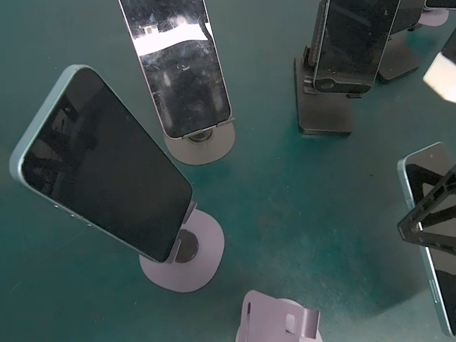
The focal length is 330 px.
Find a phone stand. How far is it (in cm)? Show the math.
Location: (188, 270)
Edges: (158, 285), (218, 224)
Size in the image = sqrt((218 - 158)^2 + (285 - 224)^2) = 86 px
Real size ≈ 8.3 cm
Distance = focal length * real size / size in the image = 330 * 8.3 / 86 = 31.8 cm
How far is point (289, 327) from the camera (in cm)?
25.7
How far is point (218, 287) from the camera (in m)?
0.331
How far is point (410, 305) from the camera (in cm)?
34.6
